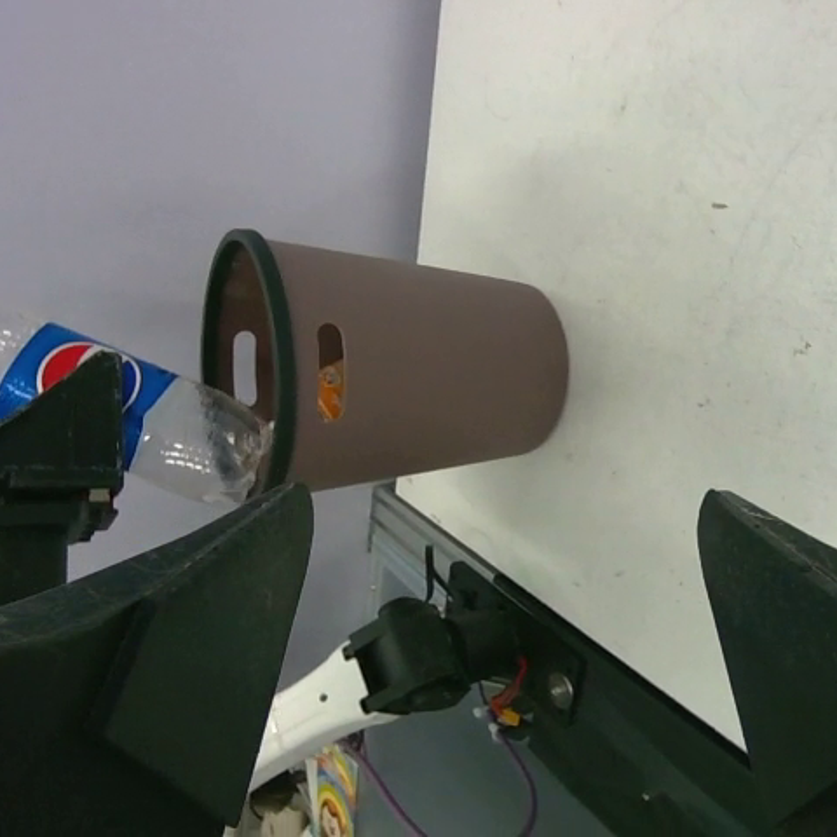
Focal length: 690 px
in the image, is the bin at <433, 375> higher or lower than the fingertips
higher

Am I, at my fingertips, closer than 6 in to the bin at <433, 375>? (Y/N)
N

